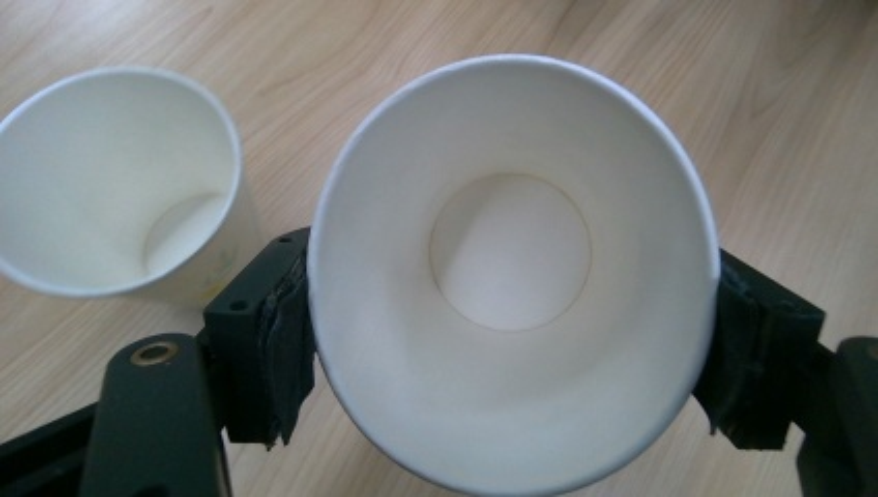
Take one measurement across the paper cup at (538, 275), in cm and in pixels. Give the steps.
Real span ≈ 7.3 cm
Opposite edges: (309, 275), (717, 275)
Span in the image = 717 - 309 = 408 px
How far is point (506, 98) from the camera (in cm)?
9.1
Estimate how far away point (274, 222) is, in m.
0.21
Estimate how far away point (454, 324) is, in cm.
13.1
